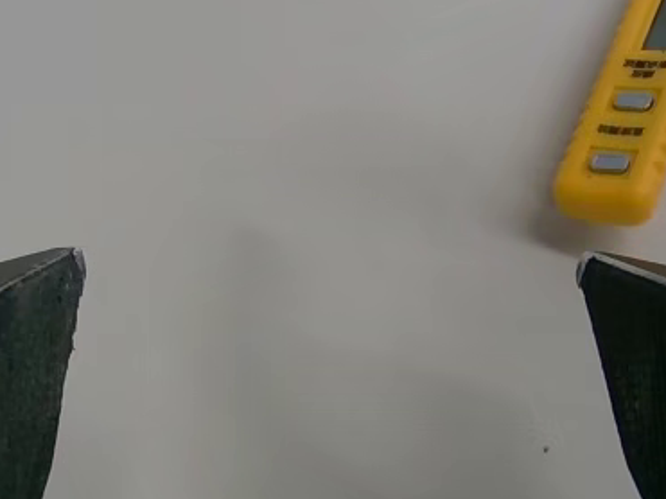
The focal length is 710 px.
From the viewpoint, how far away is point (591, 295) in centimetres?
9.7

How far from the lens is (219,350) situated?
13.9 cm

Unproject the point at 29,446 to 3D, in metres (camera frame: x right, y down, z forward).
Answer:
(-0.033, 0.021, 0.074)

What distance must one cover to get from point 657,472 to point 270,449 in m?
0.069

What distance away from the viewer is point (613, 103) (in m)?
0.145

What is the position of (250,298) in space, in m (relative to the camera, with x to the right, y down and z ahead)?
(-0.017, 0.010, 0.146)

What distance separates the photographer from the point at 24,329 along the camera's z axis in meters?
0.075

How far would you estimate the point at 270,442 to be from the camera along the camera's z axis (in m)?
0.128

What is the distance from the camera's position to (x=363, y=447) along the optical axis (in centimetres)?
12.3

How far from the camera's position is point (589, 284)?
9.7 centimetres

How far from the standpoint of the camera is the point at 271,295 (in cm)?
14.6

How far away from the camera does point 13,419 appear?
0.230 ft

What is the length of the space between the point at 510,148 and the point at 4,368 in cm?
11.6

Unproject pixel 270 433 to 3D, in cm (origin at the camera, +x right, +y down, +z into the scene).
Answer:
(-1.2, 3.4, 12.9)

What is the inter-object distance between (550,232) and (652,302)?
6.1 cm
